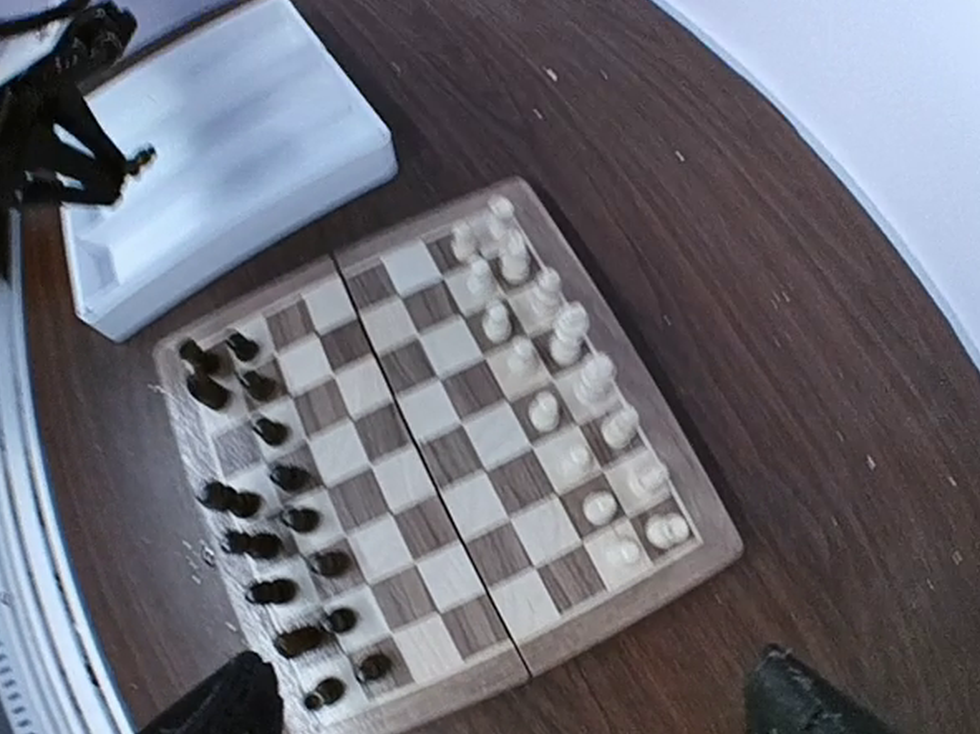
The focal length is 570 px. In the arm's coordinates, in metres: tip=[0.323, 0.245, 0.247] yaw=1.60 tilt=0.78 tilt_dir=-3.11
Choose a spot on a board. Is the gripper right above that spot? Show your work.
Board: pixel (480, 582)
Where the gripper would land: (510, 626)
Offset right in the picture: about -0.016 m
Offset up in the picture: about 0.025 m
Picture right, in the arm's axes = (cos(yaw), sin(yaw)) = (cos(1.60), sin(1.60)) = (-0.029, 1.000)
Picture up, in the arm's axes = (-sin(yaw), cos(yaw)) = (-1.000, -0.029)
Move = offset right * picture right + offset up * picture up = -0.016 * (-0.029, 1.000) + 0.025 * (-1.000, -0.029) = (-0.025, -0.017) m
Goal = tip + move = (0.323, 0.245) + (-0.025, -0.017) = (0.298, 0.228) m
Length of the move = sqrt((-0.025)^2 + (-0.017)^2) = 0.030 m
Lined up (within 0.02 m)? 0.030 >= 0.02, so no
